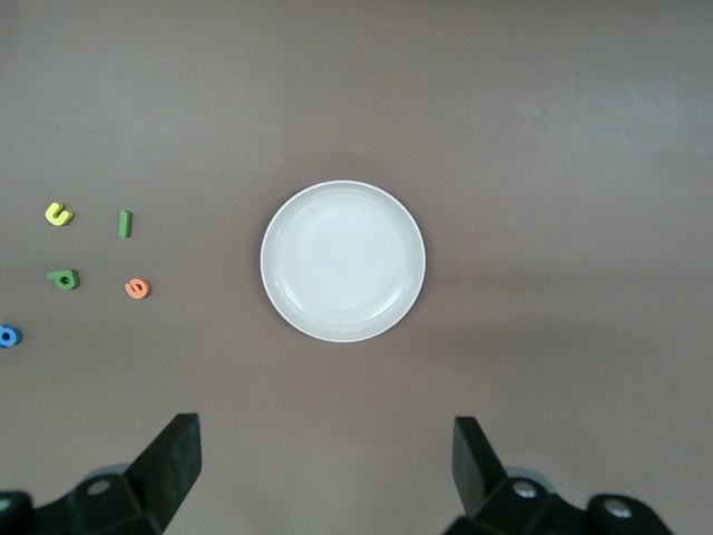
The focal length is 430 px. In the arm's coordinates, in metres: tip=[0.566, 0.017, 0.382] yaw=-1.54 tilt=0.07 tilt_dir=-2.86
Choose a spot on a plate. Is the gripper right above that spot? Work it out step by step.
Plate: pixel (342, 255)
Going straight down, the gripper lands at: (342, 262)
Gap right in the picture ≈ 0.000 m
Gap up in the picture ≈ 0.008 m
Picture right, in the arm's axes = (cos(yaw), sin(yaw)) = (cos(-1.54), sin(-1.54)) = (0.031, -1.000)
Picture up, in the arm's axes = (-sin(yaw), cos(yaw)) = (1.000, 0.031)
Move = gap right × picture right + gap up × picture up = 0.000 × (0.031, -1.000) + 0.008 × (1.000, 0.031) = (0.008, 0.000) m
New position = tip + move = (0.566, 0.017) + (0.008, 0.000) = (0.574, 0.017) m
Length of the move = √(0.008² + 0.000²) = 0.008 m
Lined up (within 0.02 m)? 0.008 < 0.02, so yes
